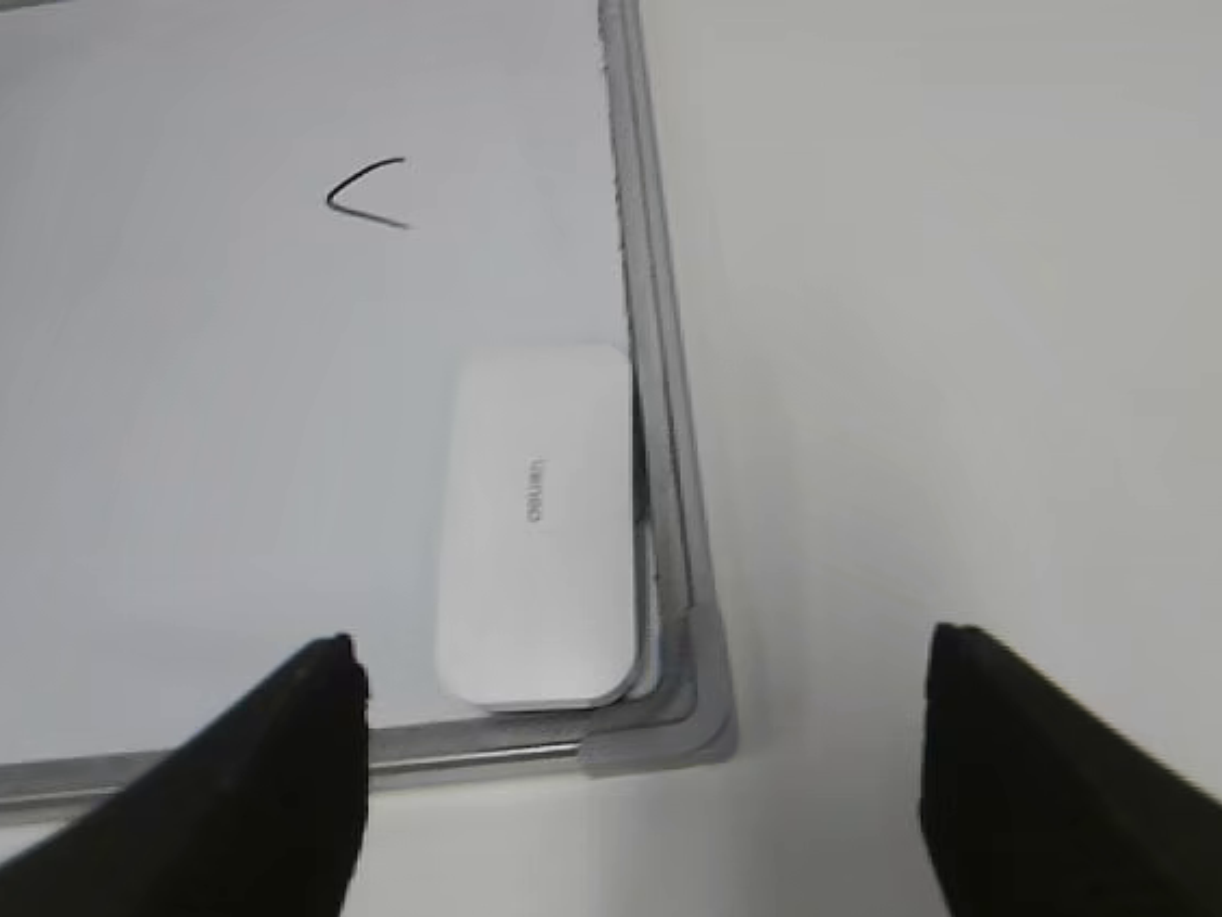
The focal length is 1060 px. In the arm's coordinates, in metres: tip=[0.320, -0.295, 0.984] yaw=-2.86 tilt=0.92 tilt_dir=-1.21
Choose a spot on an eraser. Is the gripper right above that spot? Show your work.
Eraser: at (531, 525)
Where the gripper would land: (704, 913)
Gap right in the picture ≈ -0.049 m
Gap up in the picture ≈ 0.112 m
Picture right, in the arm's axes = (cos(yaw), sin(yaw)) = (cos(-2.86), sin(-2.86)) = (-0.961, -0.278)
Picture up, in the arm's axes = (-sin(yaw), cos(yaw)) = (0.278, -0.961)
Move = gap right * picture right + gap up * picture up = -0.049 * (-0.961, -0.278) + 0.112 * (0.278, -0.961) = (0.078, -0.094) m
Target = tip + move = (0.320, -0.295) + (0.078, -0.094) = (0.398, -0.389) m
Length of the move = sqrt(0.078^2 + (-0.094)^2) = 0.122 m
Lined up (within 0.02 m)? 0.122 >= 0.02, so no
